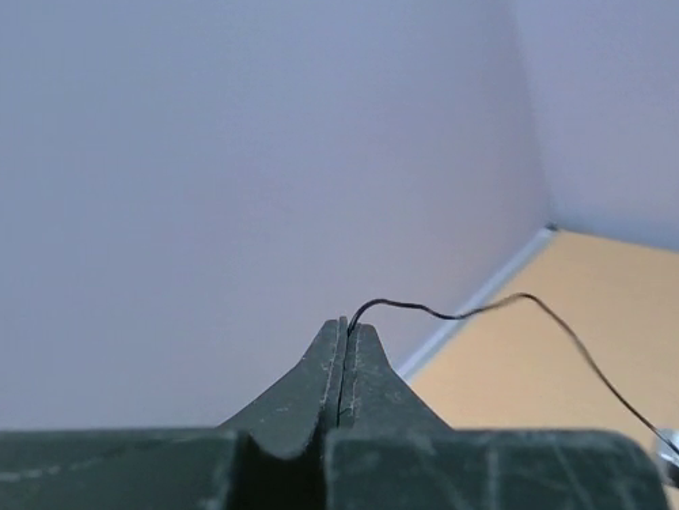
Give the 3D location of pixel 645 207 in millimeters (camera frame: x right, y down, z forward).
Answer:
(511, -80, 855)

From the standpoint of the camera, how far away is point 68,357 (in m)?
0.570

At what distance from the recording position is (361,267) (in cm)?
77.8

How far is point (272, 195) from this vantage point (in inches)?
26.27

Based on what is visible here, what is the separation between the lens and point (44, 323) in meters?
0.549

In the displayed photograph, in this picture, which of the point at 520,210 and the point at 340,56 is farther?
the point at 520,210

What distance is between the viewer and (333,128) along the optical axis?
0.697 m

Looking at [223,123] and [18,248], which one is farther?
[223,123]

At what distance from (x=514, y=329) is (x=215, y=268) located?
48.8cm

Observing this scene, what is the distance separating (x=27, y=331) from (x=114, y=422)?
14.6 cm

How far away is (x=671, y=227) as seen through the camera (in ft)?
2.754

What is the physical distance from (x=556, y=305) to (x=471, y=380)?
197 mm

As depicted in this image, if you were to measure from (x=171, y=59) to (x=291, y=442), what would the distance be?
1.878 ft

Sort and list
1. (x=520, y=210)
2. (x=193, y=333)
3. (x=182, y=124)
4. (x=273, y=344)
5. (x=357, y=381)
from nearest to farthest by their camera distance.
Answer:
(x=357, y=381) < (x=182, y=124) < (x=193, y=333) < (x=273, y=344) < (x=520, y=210)

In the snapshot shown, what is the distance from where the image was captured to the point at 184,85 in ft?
1.898

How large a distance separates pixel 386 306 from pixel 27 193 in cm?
49.9

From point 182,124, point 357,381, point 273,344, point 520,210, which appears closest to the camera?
point 357,381

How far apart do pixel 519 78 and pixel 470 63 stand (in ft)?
0.407

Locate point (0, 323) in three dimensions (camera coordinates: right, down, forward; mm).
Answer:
(-327, 66, 527)

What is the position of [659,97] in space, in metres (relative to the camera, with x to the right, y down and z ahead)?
(0.460, -0.227, 0.740)

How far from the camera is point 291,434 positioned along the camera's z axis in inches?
2.86

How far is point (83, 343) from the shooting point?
57.6 cm

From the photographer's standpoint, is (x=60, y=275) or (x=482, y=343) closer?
(x=60, y=275)
